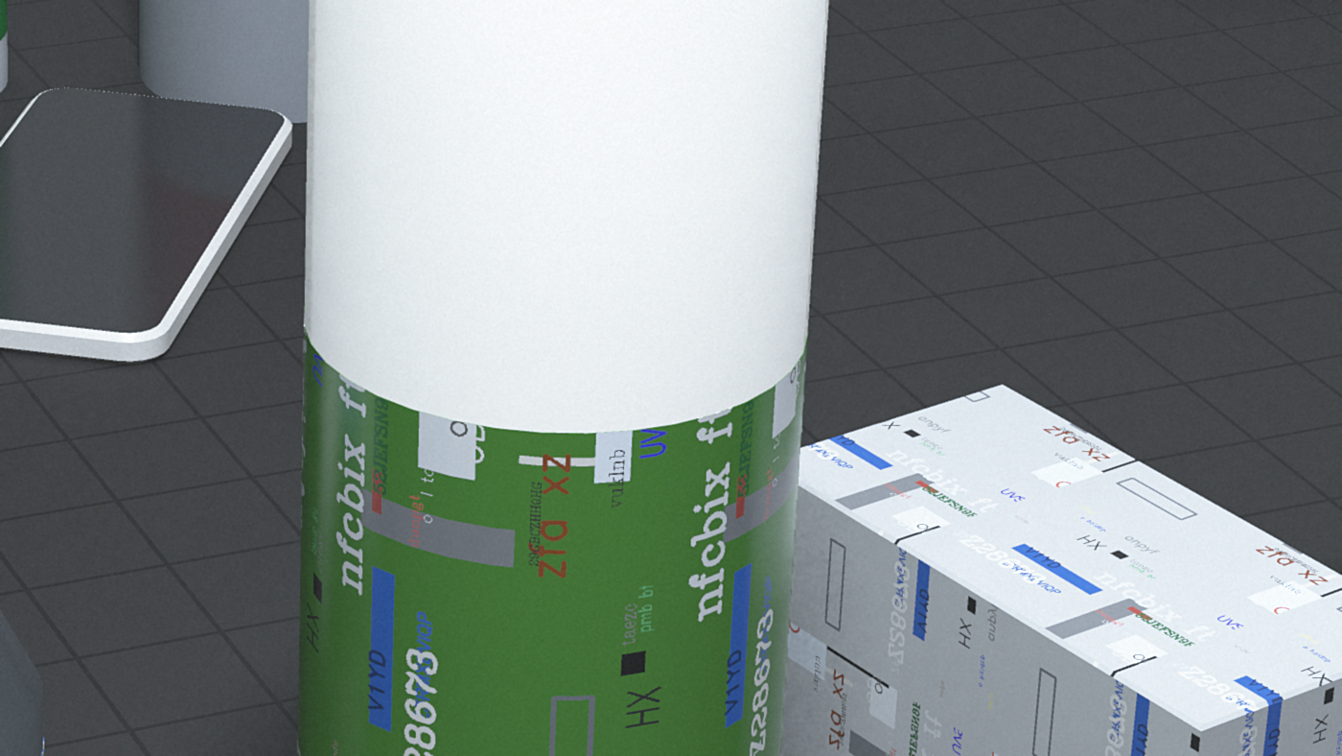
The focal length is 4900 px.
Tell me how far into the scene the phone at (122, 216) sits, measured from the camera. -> 49.0 inches, roughly.
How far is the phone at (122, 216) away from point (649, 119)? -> Estimated: 18.5 inches.
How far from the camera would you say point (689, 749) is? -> It's 33.6 inches away.
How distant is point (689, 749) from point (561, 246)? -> Looks like 4.0 inches.
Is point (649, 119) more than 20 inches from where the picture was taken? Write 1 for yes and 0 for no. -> 1
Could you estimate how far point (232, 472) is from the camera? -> Point (232, 472) sits about 44.8 inches away.
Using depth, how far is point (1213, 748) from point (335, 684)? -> That's roughly 6.6 inches.
